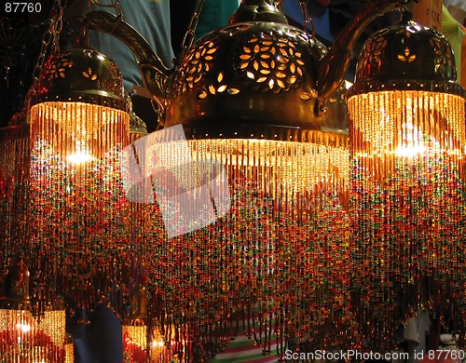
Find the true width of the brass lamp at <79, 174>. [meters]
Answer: 0.129 meters.
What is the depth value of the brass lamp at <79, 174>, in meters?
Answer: 1.812 meters.
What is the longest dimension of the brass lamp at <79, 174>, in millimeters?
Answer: 370 millimeters.
